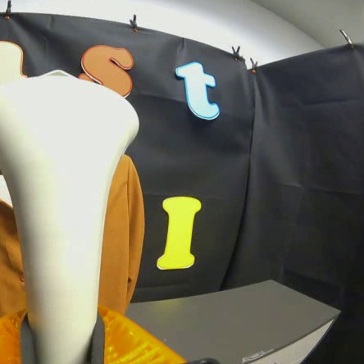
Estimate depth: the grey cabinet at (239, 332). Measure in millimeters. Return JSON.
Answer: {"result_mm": 478}
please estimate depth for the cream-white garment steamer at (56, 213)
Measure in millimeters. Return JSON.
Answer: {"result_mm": 94}
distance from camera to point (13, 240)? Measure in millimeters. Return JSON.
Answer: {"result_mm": 336}
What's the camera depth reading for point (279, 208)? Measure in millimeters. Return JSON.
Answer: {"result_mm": 1132}
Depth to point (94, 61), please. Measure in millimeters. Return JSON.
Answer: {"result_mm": 822}
